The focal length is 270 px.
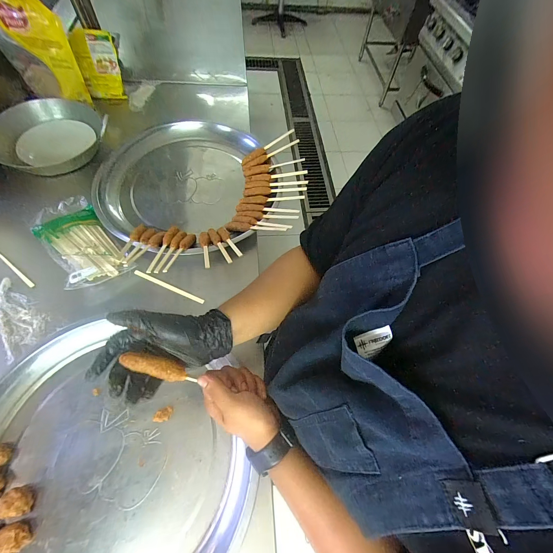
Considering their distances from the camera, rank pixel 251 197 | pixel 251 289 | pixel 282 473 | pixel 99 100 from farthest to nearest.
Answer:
pixel 99 100
pixel 251 197
pixel 251 289
pixel 282 473

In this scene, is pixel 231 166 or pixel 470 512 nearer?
pixel 470 512

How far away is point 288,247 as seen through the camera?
595mm

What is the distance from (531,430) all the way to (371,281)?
13.5 centimetres

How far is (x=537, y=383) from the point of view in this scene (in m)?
0.156

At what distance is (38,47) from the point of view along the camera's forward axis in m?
0.756

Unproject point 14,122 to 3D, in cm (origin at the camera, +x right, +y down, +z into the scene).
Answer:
(-79.0, -46.5, 80.9)

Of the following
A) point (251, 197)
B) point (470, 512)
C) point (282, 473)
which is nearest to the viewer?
point (470, 512)

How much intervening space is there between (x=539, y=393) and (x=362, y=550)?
25.6 centimetres

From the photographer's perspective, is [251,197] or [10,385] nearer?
[10,385]

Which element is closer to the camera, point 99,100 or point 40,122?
point 40,122

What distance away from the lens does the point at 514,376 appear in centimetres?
16.4

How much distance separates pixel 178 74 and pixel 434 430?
5.143 ft

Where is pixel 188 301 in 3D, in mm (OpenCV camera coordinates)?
(-195, 56, 597)

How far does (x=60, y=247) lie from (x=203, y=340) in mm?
540

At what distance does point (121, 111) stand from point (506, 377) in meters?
1.279

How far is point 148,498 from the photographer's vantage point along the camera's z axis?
0.437m

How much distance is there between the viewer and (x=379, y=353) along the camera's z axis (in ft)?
0.744

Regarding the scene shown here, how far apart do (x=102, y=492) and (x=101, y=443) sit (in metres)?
0.071

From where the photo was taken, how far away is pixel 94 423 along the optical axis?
479 millimetres

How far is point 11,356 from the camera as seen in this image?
51.6 centimetres

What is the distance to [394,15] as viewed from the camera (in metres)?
1.996

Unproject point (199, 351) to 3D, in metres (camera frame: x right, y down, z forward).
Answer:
(-0.097, 0.094, 0.336)
